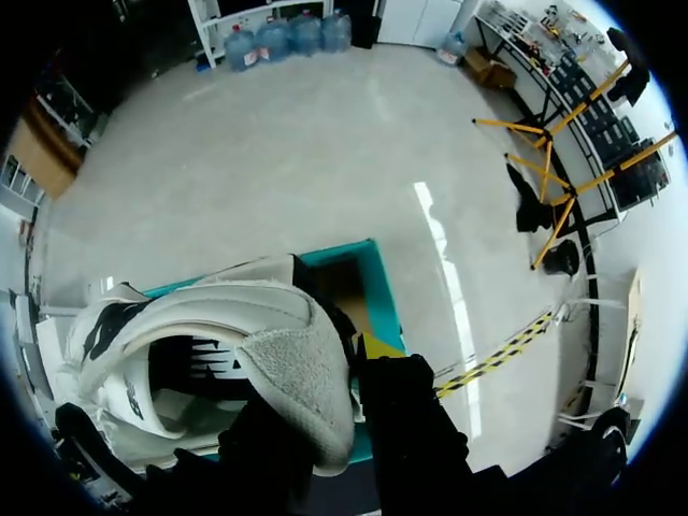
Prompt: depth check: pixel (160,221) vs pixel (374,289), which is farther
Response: pixel (160,221)

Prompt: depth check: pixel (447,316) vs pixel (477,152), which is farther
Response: pixel (477,152)

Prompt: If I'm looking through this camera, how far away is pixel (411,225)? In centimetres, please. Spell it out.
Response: one hundred twenty-six centimetres

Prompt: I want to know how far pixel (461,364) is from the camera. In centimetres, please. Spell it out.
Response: one hundred fourteen centimetres

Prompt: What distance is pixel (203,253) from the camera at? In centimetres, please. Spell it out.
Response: one hundred thirteen centimetres

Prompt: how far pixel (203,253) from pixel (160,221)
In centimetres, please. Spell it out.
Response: forty-six centimetres

